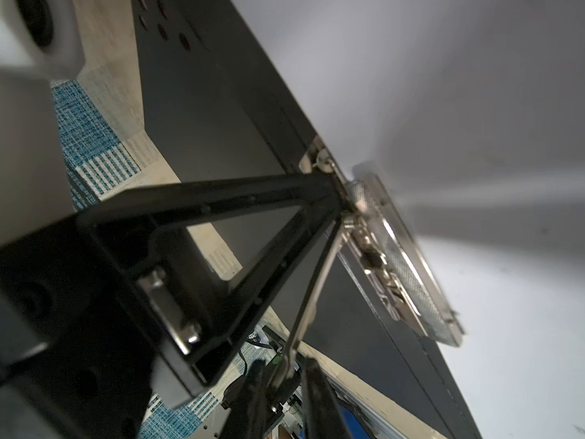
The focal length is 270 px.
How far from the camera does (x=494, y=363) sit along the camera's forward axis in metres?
0.106

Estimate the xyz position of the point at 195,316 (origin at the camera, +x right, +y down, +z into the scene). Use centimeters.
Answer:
(-3.2, 3.0, 8.9)

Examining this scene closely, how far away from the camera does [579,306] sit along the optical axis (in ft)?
0.226

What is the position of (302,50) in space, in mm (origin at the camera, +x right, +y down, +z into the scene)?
(3, -46, 80)

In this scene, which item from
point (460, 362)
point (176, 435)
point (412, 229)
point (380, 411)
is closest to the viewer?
point (412, 229)

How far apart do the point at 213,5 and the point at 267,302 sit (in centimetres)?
10.2

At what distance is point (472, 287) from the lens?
0.296 feet

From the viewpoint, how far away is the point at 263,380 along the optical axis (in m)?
0.088

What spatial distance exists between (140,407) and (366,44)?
112 mm

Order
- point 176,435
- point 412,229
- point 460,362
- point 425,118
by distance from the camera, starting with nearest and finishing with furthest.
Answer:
point 425,118 < point 412,229 < point 460,362 < point 176,435

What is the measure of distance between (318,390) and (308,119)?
8.2 centimetres

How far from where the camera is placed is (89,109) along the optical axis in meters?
0.572

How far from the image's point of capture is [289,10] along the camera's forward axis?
0.248 ft

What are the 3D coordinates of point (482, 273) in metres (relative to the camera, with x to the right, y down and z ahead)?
(0.058, 0.015, 0.084)

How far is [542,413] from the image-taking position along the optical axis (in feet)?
0.335

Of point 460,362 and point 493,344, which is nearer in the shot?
point 493,344

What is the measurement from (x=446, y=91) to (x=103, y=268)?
0.094 metres

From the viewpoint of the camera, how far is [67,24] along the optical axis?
8.9cm

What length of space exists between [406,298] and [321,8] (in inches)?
4.05

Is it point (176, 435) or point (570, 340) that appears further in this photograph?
point (176, 435)

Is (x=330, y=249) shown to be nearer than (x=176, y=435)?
Yes

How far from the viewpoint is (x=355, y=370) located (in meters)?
0.255
